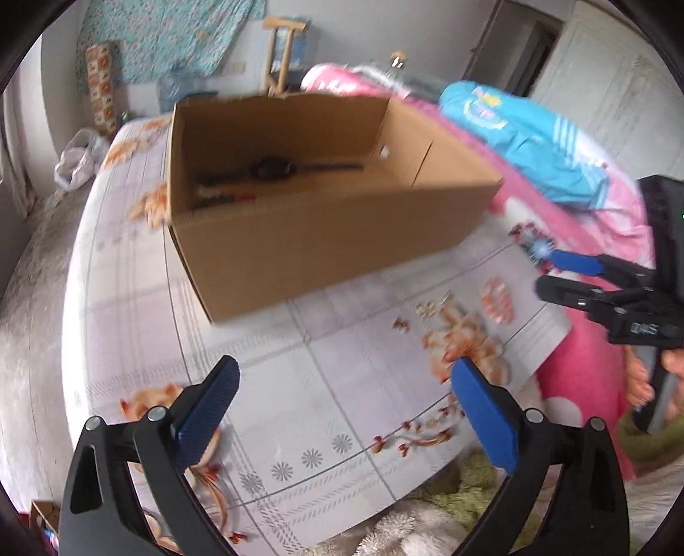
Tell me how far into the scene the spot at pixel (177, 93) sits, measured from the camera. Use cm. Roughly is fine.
Approximately 109 cm.
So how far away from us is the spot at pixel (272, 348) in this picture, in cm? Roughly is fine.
Approximately 20 cm.
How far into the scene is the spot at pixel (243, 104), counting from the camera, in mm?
Approximately 234 mm.
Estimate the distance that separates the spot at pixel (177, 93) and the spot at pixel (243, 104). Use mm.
Approximately 1642 mm.
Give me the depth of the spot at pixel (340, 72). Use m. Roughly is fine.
Approximately 0.62 m.
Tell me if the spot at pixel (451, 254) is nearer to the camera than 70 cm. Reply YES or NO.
YES.
